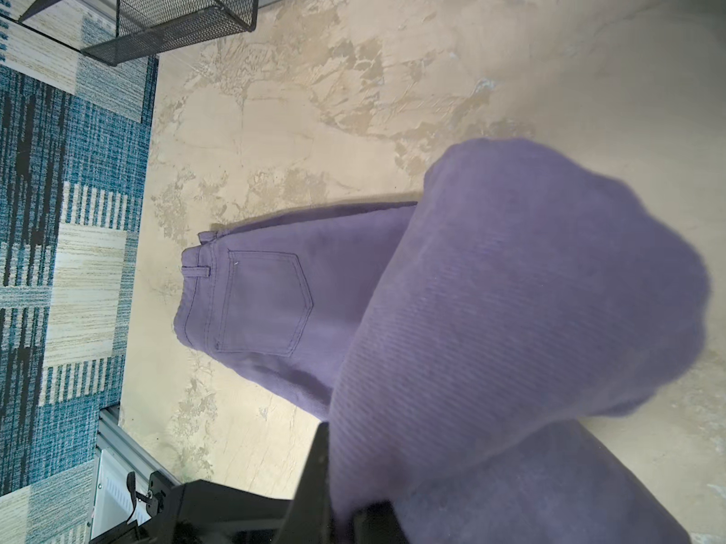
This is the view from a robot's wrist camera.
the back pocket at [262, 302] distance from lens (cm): 39.0
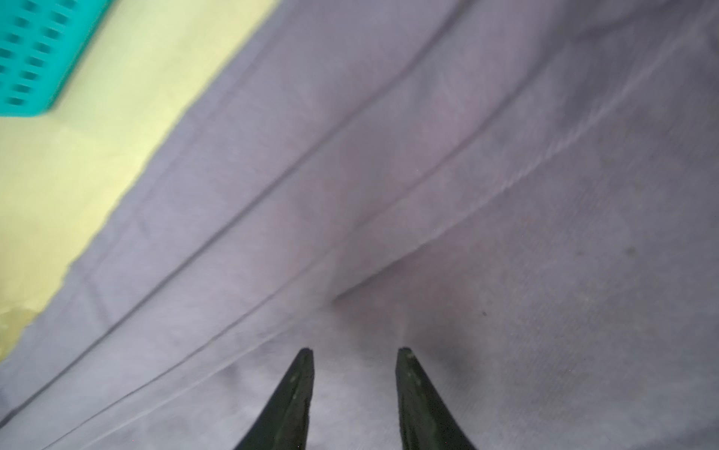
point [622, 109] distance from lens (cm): 8.4
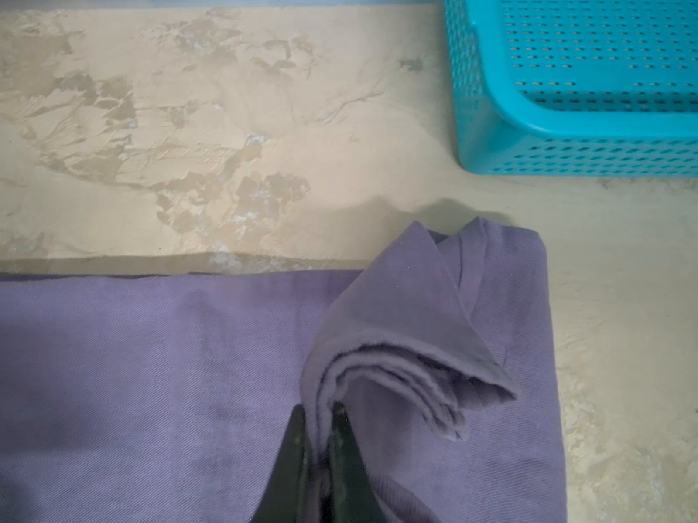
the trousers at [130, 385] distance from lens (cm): 18.9
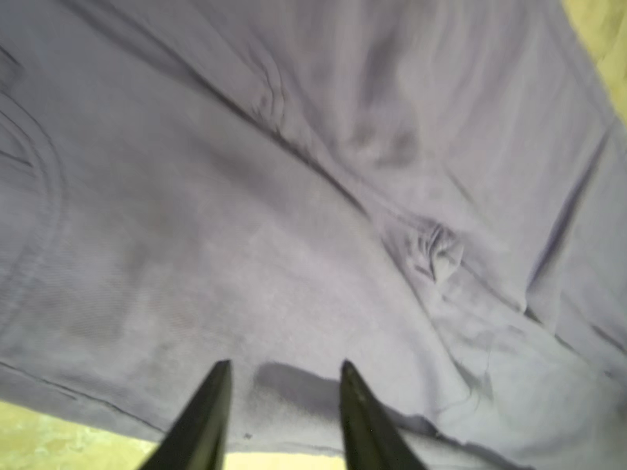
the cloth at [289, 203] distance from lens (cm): 16.5
